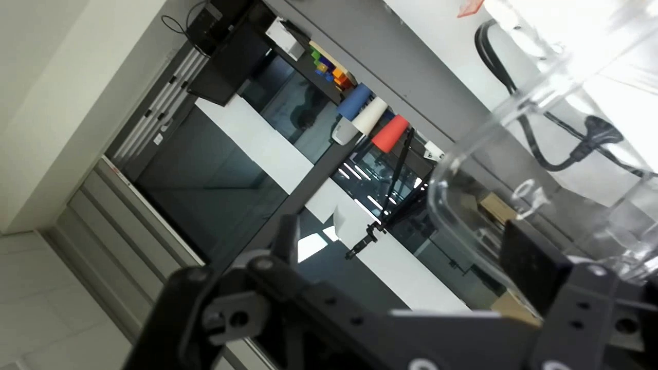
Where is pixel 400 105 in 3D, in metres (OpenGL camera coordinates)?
(0.278, 0.327, -1.506)

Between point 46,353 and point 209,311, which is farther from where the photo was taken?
point 46,353

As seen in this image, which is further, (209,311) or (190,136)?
(190,136)

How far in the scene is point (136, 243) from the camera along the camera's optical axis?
2554 millimetres

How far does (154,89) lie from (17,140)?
0.86 metres

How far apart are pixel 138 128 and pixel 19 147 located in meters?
0.68

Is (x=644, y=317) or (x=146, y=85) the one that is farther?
(x=146, y=85)

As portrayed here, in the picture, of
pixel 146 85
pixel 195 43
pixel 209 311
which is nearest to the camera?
pixel 209 311

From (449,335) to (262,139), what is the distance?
2152 mm

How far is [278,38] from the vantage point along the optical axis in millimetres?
1876

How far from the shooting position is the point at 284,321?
0.10 meters

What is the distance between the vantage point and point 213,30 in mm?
1840

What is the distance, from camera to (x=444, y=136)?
1.46 m

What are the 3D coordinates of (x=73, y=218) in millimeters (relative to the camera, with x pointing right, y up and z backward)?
(-1851, -229, -2715)

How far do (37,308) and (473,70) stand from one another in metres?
2.68

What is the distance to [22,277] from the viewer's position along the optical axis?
2.32 metres

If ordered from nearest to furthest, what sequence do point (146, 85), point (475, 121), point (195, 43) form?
point (475, 121) < point (195, 43) < point (146, 85)

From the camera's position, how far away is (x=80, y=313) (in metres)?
2.37

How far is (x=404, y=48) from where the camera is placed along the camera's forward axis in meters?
1.49

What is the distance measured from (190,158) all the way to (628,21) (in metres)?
2.40

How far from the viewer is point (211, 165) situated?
7.755ft

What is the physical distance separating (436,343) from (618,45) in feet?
1.25

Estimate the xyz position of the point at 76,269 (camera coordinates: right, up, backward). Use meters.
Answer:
(-1.794, -0.581, -2.668)
